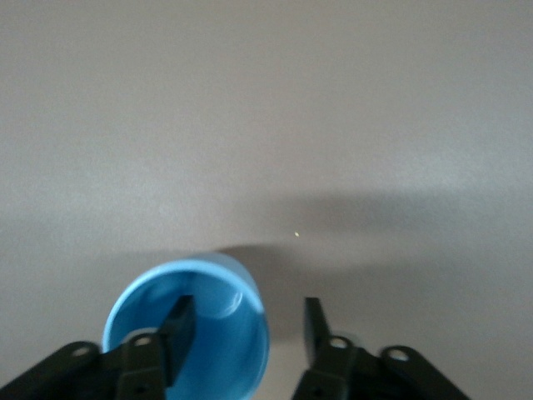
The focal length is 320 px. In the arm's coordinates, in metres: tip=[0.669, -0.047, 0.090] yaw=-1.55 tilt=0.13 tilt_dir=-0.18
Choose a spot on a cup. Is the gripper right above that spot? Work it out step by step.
Cup: pixel (209, 349)
Going straight down, the gripper lands at: (253, 289)
Offset right in the picture ~ -0.030 m
Offset up in the picture ~ -0.033 m
Picture right, in the arm's axes = (cos(yaw), sin(yaw)) = (cos(-1.55), sin(-1.55)) = (0.021, -1.000)
Picture up, in the arm's axes = (-sin(yaw), cos(yaw)) = (1.000, 0.021)
Move = offset right * picture right + offset up * picture up = -0.030 * (0.021, -1.000) + (-0.033) * (1.000, 0.021) = (-0.034, 0.029) m
New position = tip + move = (0.669, -0.047) + (-0.034, 0.029) = (0.635, -0.018) m
Distance to move = sqrt((-0.034)**2 + 0.029**2) = 0.045 m
Lined up (within 0.02 m)? 0.045 >= 0.02, so no
